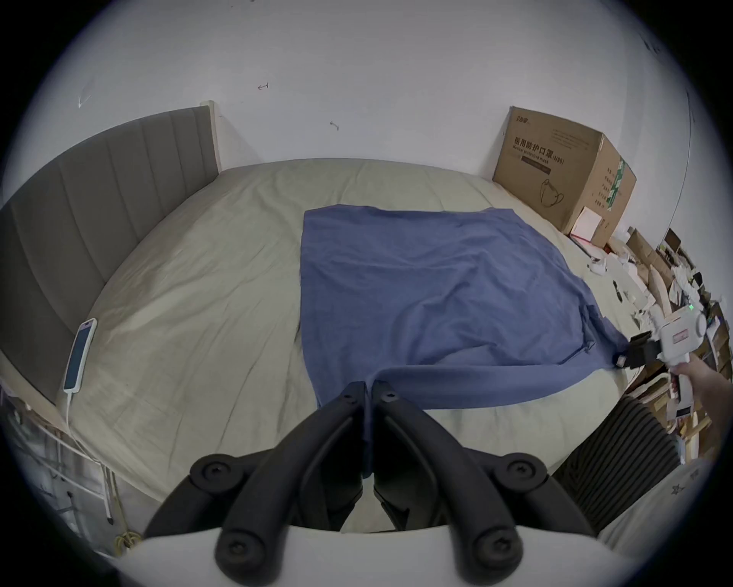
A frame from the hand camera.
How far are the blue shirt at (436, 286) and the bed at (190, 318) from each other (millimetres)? Around 362 millimetres, point to point.
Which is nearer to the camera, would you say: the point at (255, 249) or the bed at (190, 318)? The bed at (190, 318) is closer to the camera.
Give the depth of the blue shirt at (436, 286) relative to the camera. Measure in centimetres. I'd say 31.4 centimetres.
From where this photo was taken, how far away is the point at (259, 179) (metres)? 0.643 metres, roughly.
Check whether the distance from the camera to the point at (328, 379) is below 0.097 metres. Nope.
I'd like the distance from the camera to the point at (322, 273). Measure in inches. That's 12.4 inches.
